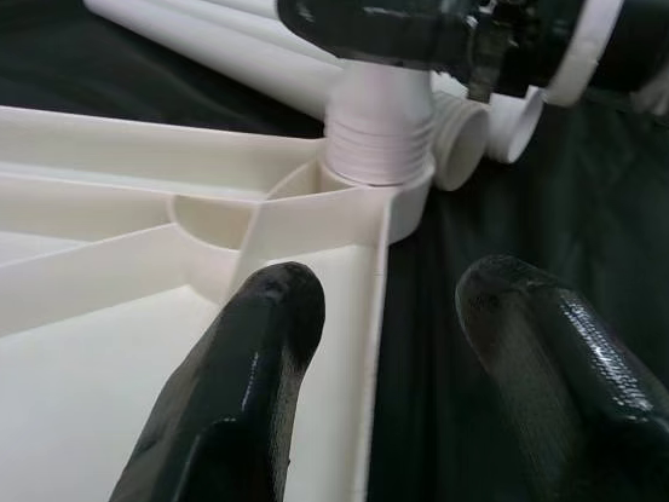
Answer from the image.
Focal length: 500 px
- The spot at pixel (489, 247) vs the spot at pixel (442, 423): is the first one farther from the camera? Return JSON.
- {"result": true}
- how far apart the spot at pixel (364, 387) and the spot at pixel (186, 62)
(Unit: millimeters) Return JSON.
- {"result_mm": 358}
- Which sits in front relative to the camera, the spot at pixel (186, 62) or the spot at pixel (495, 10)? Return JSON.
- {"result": "spot at pixel (495, 10)"}
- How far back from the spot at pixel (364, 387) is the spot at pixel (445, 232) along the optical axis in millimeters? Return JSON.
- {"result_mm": 81}
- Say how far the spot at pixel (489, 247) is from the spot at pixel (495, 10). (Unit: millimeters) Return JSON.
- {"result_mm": 134}
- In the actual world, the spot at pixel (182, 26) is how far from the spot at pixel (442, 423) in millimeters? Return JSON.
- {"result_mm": 389}
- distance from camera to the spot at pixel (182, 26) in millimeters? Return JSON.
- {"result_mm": 421}
